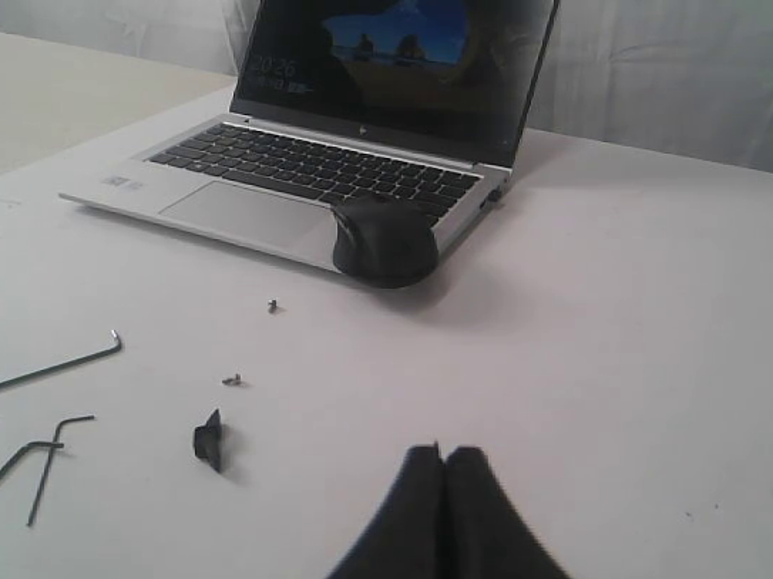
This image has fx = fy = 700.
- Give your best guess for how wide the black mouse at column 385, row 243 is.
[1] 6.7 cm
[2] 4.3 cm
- [1]
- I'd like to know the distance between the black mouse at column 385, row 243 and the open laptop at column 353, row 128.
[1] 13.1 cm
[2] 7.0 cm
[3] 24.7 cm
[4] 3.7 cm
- [3]
